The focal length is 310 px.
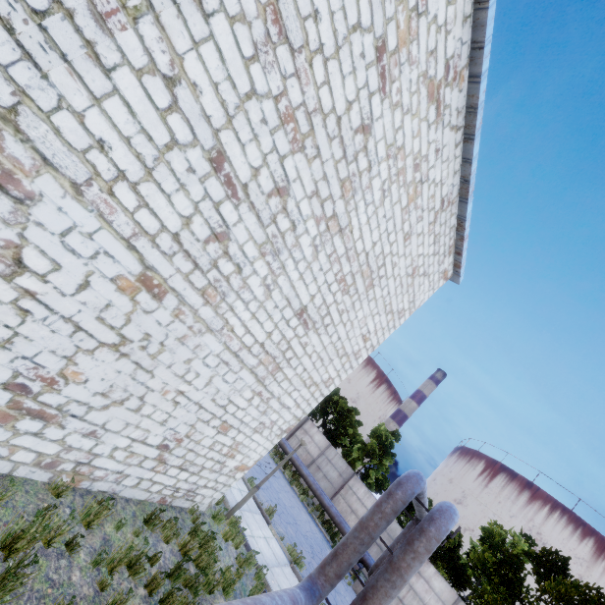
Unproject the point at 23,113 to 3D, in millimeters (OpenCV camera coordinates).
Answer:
(-2717, -1840, 3051)

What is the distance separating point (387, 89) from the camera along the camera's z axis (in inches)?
217

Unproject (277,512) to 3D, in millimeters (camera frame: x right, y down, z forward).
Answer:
(-1166, 9773, 14691)

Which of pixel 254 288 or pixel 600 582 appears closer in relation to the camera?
pixel 254 288

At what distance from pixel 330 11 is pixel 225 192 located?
2.84 meters

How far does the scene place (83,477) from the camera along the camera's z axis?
5754mm

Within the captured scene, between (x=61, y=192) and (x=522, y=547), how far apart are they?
34.2 meters

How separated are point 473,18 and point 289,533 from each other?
17.9 meters

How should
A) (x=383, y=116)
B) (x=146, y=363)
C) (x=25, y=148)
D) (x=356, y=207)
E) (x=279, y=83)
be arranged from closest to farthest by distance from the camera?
(x=25, y=148) < (x=279, y=83) < (x=146, y=363) < (x=383, y=116) < (x=356, y=207)

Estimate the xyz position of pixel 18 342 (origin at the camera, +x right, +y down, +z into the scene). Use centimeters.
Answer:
(-363, 51, 401)

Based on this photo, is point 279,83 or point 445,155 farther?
point 445,155

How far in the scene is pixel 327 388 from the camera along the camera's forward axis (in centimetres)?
981

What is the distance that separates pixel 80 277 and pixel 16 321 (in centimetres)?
88

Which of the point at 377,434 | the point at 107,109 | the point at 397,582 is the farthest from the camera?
the point at 377,434

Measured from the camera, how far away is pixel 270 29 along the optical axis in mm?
3968

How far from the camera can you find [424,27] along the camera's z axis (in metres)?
5.33

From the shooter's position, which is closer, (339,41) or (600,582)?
(339,41)

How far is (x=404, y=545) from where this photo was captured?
7.75 metres

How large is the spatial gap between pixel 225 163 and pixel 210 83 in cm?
93

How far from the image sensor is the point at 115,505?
6276 mm

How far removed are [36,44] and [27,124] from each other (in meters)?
0.70

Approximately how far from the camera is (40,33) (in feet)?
9.42

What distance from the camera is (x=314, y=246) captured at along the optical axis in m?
6.36
